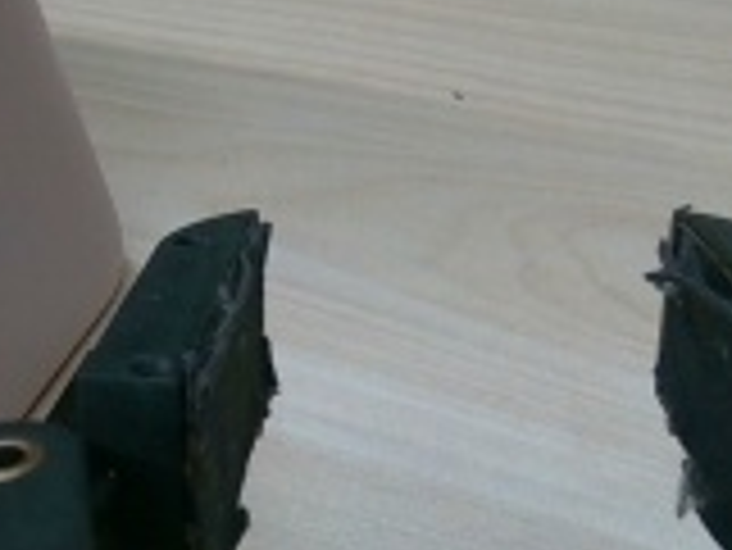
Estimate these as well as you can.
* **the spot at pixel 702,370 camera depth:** 90 millimeters
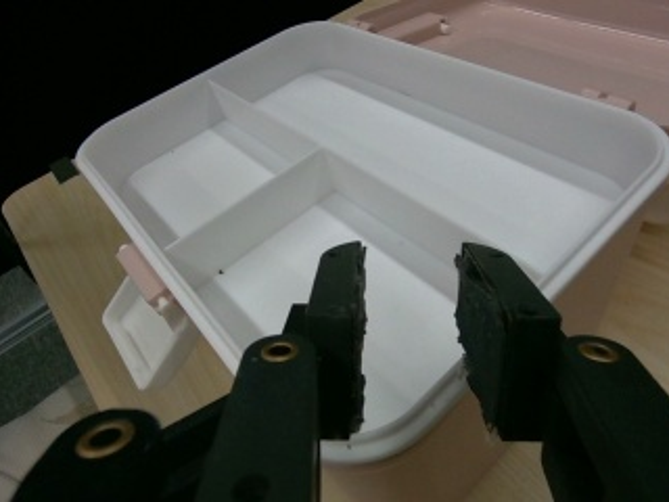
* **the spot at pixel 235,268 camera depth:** 184 millimeters
